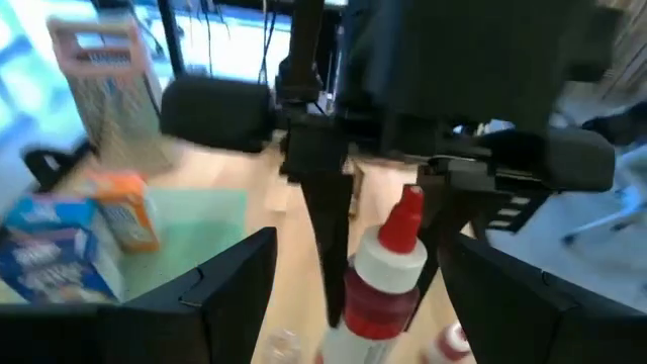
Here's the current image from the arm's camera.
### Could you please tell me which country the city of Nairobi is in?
Kenya

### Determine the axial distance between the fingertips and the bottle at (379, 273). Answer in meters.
0.009

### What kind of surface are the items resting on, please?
A light, wood-coloured tabletop

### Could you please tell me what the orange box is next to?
The orange box is next to a blue and white box.

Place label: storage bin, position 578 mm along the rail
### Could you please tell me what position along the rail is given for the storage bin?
578 mm

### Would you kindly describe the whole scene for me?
A dark robotic gripper is close to a bottle with a red pointed tip and a white collar. Below it is a work surface with boxes on the left, a pale green sheet and a few other items. A tall grater-like object stands towards the upper left, and the background is blurry.

